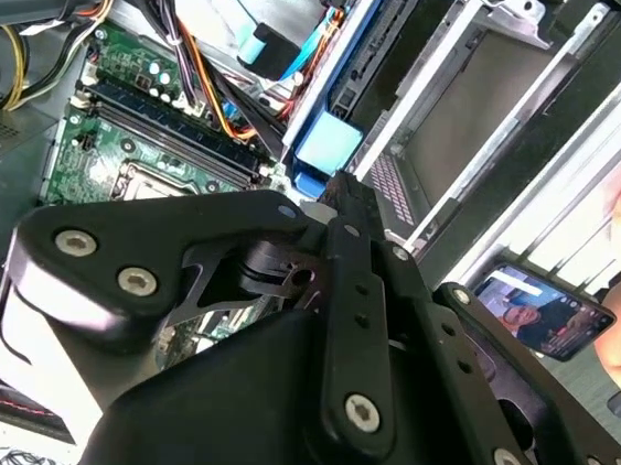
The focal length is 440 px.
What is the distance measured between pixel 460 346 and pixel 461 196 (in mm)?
127

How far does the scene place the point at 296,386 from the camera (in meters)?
0.073

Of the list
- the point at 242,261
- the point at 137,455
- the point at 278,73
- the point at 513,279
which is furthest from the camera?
the point at 513,279

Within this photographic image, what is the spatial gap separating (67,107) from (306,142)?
0.244 meters

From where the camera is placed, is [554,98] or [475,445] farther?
[554,98]

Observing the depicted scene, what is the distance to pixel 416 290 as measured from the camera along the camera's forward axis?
11.4 centimetres

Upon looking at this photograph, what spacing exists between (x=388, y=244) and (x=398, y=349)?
1.71 inches

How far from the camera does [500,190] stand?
197 mm

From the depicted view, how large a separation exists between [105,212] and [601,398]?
6.845 feet

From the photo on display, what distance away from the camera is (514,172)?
0.192 m

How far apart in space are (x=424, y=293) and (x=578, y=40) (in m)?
0.132

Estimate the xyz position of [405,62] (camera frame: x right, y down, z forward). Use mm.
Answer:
(42, -75, 191)

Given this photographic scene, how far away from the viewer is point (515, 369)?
0.102m

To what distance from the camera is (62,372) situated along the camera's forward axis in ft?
0.220

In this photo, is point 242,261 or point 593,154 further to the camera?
point 593,154

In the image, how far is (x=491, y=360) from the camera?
4.23 inches

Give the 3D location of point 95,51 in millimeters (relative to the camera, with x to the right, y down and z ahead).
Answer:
(-155, -131, 313)

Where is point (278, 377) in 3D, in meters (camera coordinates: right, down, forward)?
(-0.005, 0.024, 0.073)

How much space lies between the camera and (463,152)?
25.7cm

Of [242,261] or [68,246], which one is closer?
[68,246]

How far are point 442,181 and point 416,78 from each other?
0.297 feet

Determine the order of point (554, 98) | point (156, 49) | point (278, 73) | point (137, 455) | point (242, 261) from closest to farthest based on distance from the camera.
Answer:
point (137, 455) → point (242, 261) → point (278, 73) → point (554, 98) → point (156, 49)

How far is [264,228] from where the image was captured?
0.340ft
